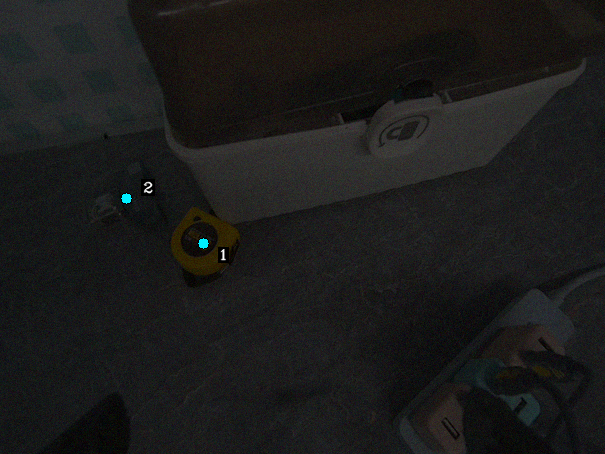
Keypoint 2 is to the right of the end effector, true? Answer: no
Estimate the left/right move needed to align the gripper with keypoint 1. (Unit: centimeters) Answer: left by 8.4 cm
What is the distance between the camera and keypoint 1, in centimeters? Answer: approx. 31.6 cm
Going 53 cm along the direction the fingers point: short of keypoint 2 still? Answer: no
